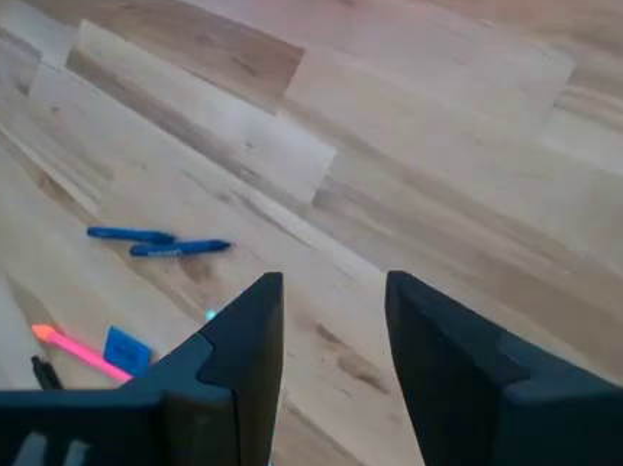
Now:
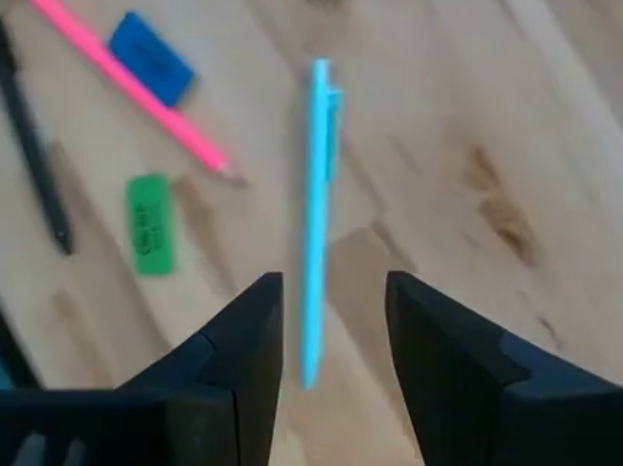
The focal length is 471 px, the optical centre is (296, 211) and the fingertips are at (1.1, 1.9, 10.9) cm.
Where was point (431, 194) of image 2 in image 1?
[307, 368]
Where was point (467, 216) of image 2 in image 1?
[334, 373]
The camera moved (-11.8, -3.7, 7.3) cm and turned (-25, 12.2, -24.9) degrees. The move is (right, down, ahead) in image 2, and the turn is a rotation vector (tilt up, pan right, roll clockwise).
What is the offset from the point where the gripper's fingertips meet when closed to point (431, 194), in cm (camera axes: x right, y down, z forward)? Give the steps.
Match in image 1: (307, 368)
Lens distortion: small
Without the rotation = (307, 368) rotated by (25, -12.2, 24.9) degrees = (186, 132)
Shift in x = 186 - 431 = -245 px
Pixels from centre = 186 - 296 = -110 px
Depth = (focal length * move right - pixels from centre * move ahead) / shift = (471 * (-11.8) - (-110) * 7.3) / (-245) = (-5557.8 - (-803)) / (-245) = -4754.8 / (-245) = 19.4 cm
Right of the camera = (x - centre x) * depth / focal length = (431 - 296) * 19.4 / 471 = 5.6 cm
Down from the camera = (y - centre y) * depth / focal length = (194 - 211) * 19.4 / 471 = -0.7 cm
From the fingertips = (right, down, depth) - fingertips = (5.6, -0.7, 19.4) - (1.1, 1.9, 10.9) = (4.5, -2.6, 8.5) cm
If I closed now, would that point be between the fingertips? no
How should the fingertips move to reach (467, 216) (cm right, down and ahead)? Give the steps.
Match in image 1: (334, 373)
Lens distortion: small
Without the rotation = (334, 373) rotated by (25, -12.2, 24.9) degrees = (210, 147)
Shift in x = 210 - 467 = -257 px
Pixels from centre = 210 - 296 = -86 px
Depth = (focal length * move right - pixels from centre * move ahead) / shift = (471 * (-11.8) - (-86) * 7.3) / (-257) = (-5557.8 - (-627.8)) / (-257) = -4930 / (-257) = 19.2 cm
Right of the camera = (x - centre x) * depth / focal length = (467 - 296) * 19.2 / 471 = 7.0 cm
Down from the camera = (y - centre y) * depth / focal length = (216 - 211) * 19.2 / 471 = 0.2 cm
From the fingertips = (right, down, depth) - fingertips = (7.0, 0.2, 19.2) - (1.1, 1.9, 10.9) = (5.9, -1.7, 8.3) cm
If I closed now, would that point be between the fingertips? no
